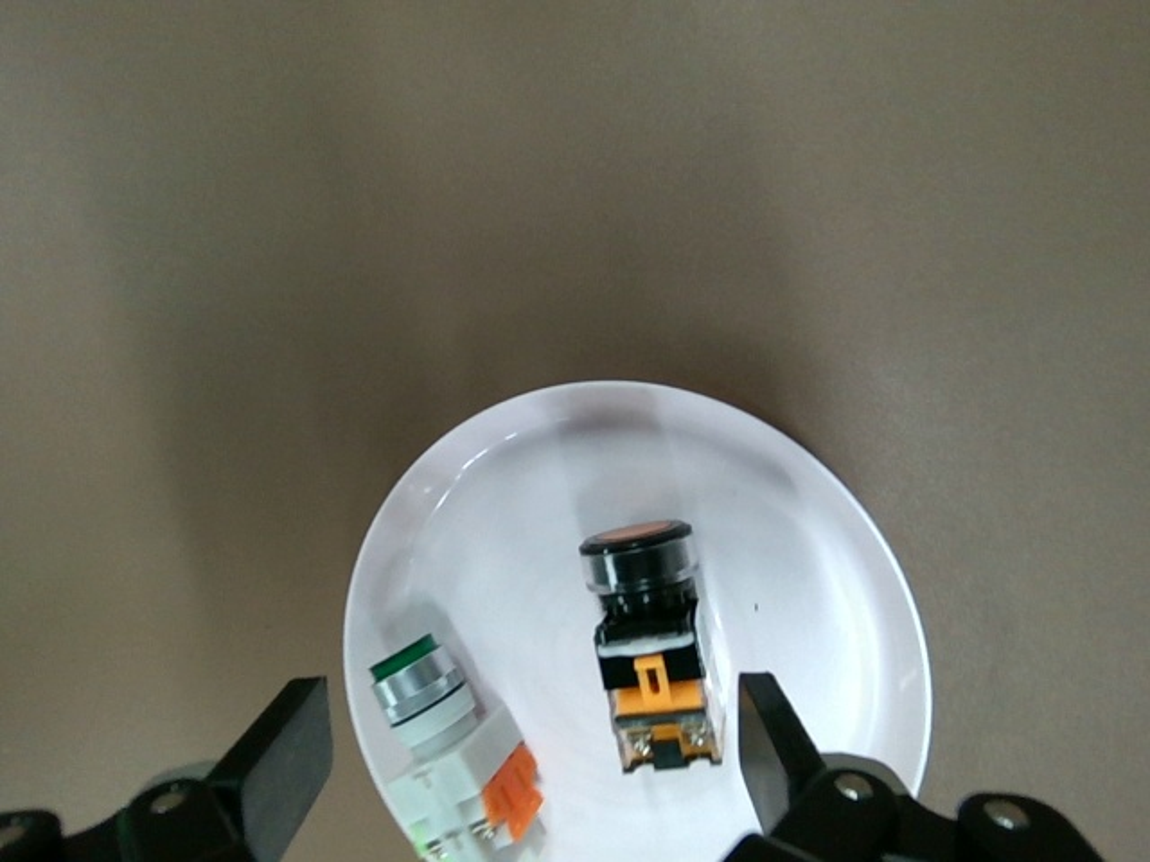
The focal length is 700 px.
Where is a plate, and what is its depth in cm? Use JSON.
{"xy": [469, 555], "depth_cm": 24.1}
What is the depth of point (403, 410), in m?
0.25
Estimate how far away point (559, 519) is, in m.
0.23
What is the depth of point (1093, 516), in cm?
19.8
